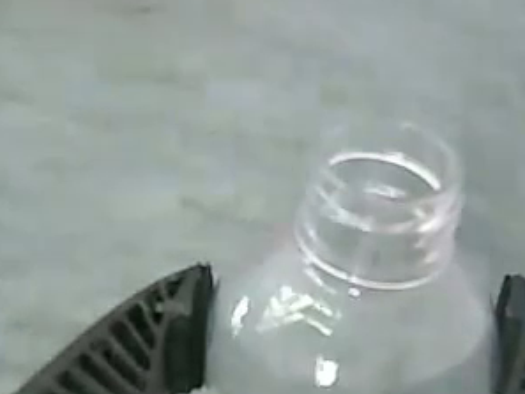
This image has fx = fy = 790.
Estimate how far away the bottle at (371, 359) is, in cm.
12.4
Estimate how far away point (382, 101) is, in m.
0.283
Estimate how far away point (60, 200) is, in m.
0.255
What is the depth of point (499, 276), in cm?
27.1
